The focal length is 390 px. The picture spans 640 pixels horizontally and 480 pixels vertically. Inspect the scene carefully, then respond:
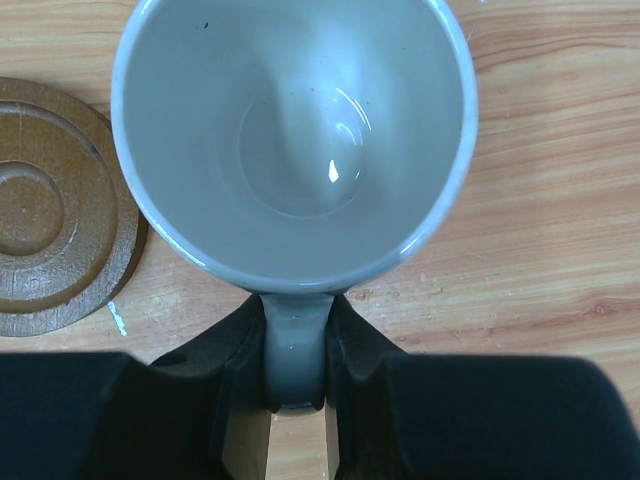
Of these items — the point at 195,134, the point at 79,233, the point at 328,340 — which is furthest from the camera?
the point at 79,233

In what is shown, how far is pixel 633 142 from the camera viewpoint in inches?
7.07

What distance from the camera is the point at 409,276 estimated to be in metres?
0.181

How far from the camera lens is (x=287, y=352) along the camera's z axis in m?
0.097

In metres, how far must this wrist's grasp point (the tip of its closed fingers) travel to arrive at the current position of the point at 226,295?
0.047

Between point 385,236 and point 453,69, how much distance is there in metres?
0.043

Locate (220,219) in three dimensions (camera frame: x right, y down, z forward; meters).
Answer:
(-0.028, -0.005, 0.114)

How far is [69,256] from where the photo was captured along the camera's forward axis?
0.167m

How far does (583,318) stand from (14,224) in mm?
264

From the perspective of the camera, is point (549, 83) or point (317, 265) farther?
point (549, 83)

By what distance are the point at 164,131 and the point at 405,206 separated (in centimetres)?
6.8

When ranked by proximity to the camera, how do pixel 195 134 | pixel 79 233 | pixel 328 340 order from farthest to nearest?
pixel 79 233 → pixel 195 134 → pixel 328 340

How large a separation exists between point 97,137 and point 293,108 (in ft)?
0.287

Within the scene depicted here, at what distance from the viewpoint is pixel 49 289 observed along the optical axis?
167 mm

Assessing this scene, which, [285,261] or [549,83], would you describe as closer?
[285,261]

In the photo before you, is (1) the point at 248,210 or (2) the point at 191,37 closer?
(2) the point at 191,37

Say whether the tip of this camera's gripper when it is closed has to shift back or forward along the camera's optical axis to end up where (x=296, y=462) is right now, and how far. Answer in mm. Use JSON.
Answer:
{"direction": "forward", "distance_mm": 38}

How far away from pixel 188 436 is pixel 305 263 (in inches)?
2.49

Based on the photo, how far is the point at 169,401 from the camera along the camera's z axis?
4.1cm

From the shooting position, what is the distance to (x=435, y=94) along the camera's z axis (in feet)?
0.326

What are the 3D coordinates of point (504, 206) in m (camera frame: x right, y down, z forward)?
(0.087, -0.014, 0.180)

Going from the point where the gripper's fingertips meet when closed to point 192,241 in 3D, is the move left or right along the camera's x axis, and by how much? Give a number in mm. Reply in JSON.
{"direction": "left", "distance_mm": 24}

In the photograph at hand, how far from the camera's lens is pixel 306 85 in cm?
13.6

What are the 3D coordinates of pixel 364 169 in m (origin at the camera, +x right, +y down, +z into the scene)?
(0.017, -0.024, 0.138)

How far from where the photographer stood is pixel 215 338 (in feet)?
0.285

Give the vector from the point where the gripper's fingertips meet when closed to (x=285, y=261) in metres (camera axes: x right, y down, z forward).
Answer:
(-0.002, -0.013, -0.041)

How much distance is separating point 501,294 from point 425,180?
110 mm
